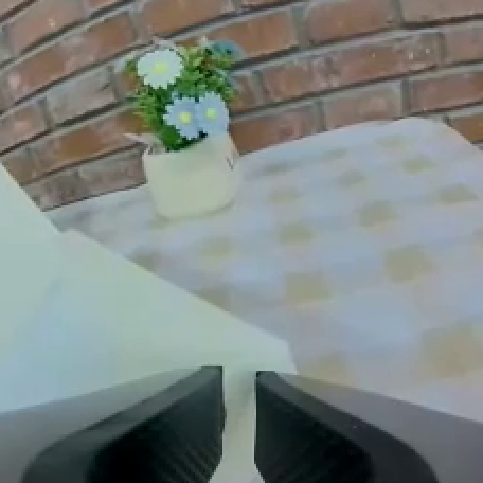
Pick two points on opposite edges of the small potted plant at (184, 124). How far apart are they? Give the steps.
True size: about 17.6 cm
Endpoints: (184, 45), (184, 217)
Apparent size = 217 - 45 = 172 px
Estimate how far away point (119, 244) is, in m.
0.350
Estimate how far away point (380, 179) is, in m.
0.306
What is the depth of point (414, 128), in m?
0.372
